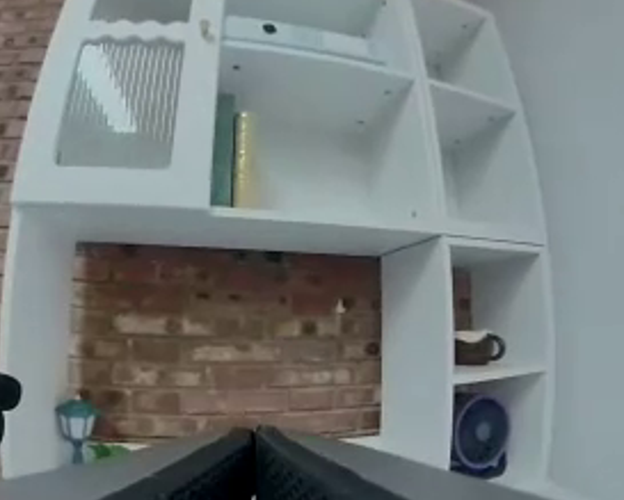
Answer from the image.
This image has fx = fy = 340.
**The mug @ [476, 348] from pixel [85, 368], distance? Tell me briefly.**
About 85.9 centimeters, straight-line.

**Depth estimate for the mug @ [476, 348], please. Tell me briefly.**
The mug @ [476, 348] sits about 68.1 centimeters away.

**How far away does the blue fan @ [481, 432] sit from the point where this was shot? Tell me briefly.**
It's roughly 65.4 centimeters from the lens.

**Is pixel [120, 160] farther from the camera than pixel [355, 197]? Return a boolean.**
False

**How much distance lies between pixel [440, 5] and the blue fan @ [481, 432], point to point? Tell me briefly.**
About 103.4 centimeters.

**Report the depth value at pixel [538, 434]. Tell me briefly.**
I'd say 65.0 centimeters.

